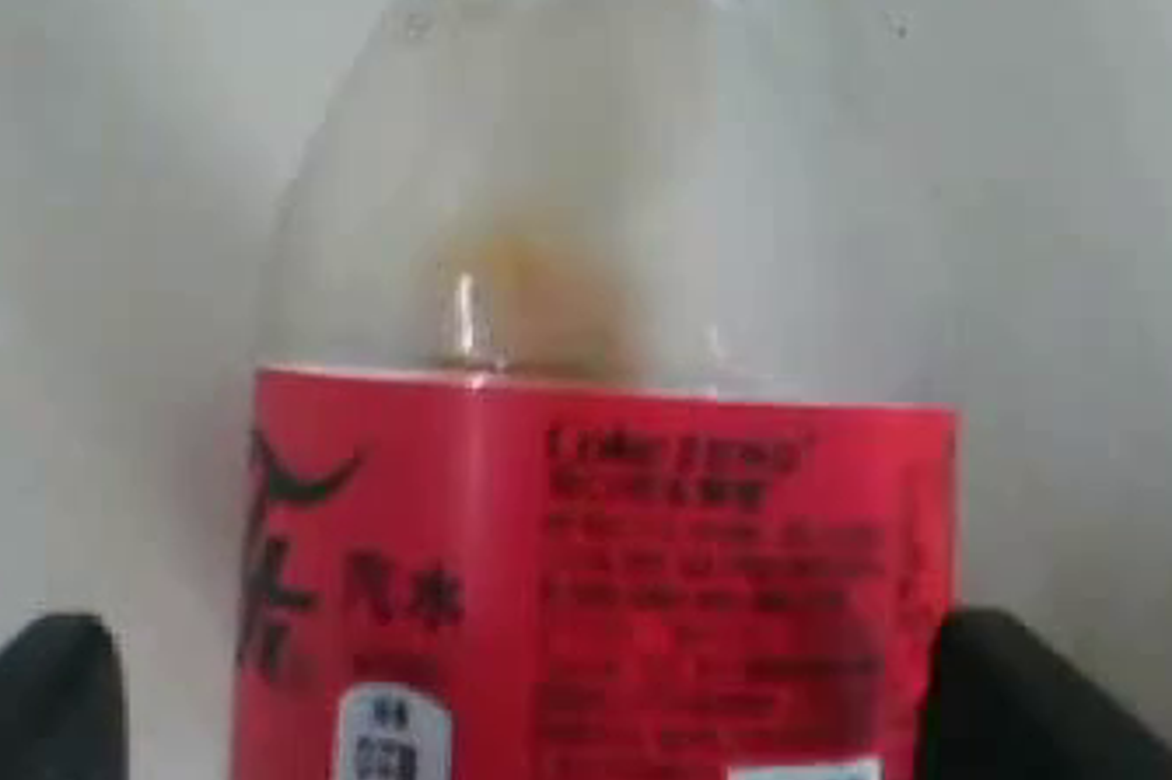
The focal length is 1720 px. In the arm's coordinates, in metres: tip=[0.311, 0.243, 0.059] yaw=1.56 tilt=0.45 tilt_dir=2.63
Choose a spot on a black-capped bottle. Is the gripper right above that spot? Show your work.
Black-capped bottle: pixel (586, 208)
Where the gripper would land: (520, 719)
Error right in the picture ~ 0.008 m
Error up in the picture ~ 0.038 m
Picture right, in the arm's axes = (cos(yaw), sin(yaw)) = (cos(1.56), sin(1.56)) = (0.011, 1.000)
Picture up, in the arm's axes = (-sin(yaw), cos(yaw)) = (-1.000, 0.011)
Move = error right * picture right + error up * picture up = 0.008 * (0.011, 1.000) + 0.038 * (-1.000, 0.011) = (-0.038, 0.008) m
New position = tip + move = (0.311, 0.243) + (-0.038, 0.008) = (0.273, 0.251) m
Length of the move = sqrt((-0.038)**2 + 0.008**2) = 0.039 m
Lined up (within 0.02 m)? 0.039 >= 0.02, so no
